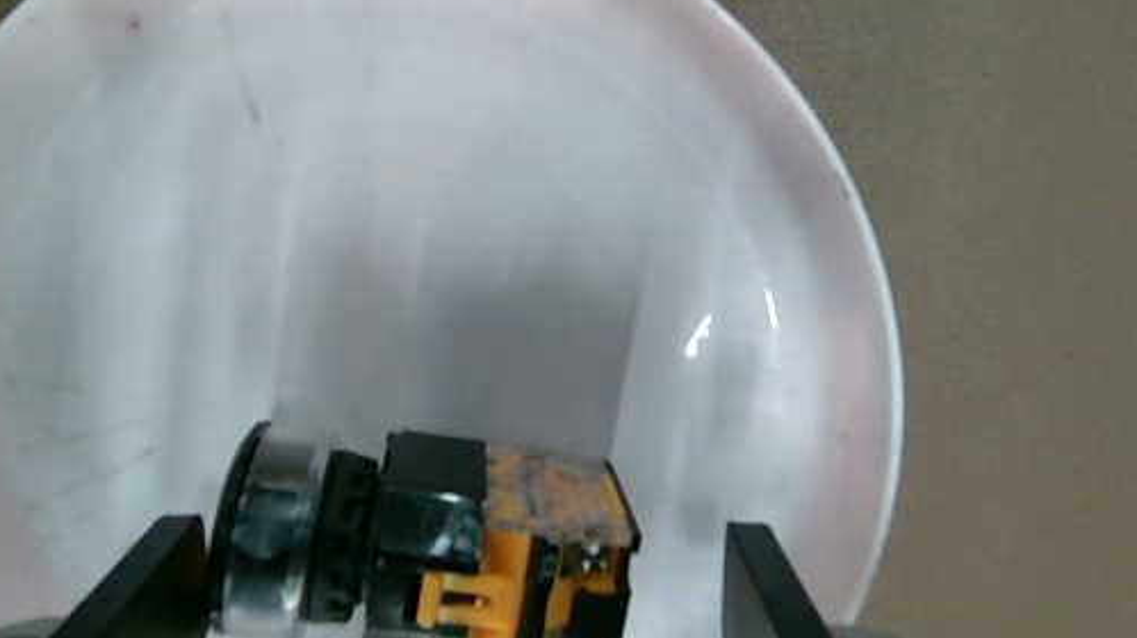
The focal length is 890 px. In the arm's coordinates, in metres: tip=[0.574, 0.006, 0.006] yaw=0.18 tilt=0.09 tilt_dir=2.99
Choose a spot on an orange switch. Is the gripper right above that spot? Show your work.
Orange switch: at (504, 573)
Where the gripper would land: (473, 543)
Offset right in the image ≈ 0.008 m
Offset up in the image ≈ 0.006 m (measured in the arm's xy plane; from this camera angle, the point appears below the landing spot)
Image right, in the arm's axes = (cos(yaw), sin(yaw)) = (cos(0.18), sin(0.18)) = (0.984, 0.179)
Image up, in the arm's axes = (-sin(yaw), cos(yaw)) = (-0.179, 0.984)
Move = offset right · image right + offset up · image up = 0.008 · (0.984, 0.179) + 0.006 · (-0.179, 0.984) = (0.007, 0.007) m
Goal = tip + move = (0.574, 0.006) + (0.007, 0.007) = (0.581, 0.013) m
Distance to move = √(0.007² + 0.007²) = 0.010 m
Lined up (within 0.02 m)? 0.010 < 0.02, so yes
